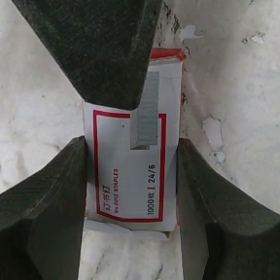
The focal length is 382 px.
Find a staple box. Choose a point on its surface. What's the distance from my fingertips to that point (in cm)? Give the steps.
Where the fingertips would meet: pixel (132, 148), depth ≈ 14.9 cm
Staple box: pixel (127, 196), depth ≈ 14.1 cm
Ahead = object depth - fingertip depth = 14.1 - 14.9 = -0.8 cm
Right of the fingertips ≈ -0.1 cm
Down from the fingertips ≈ 1.7 cm
Distance = √(ahead² + right² + down²) = √((-0.8)² + (-0.1)² + 1.7²) = 1.9 cm
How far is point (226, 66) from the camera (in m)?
0.154
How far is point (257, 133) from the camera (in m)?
0.152
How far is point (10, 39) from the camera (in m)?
0.176
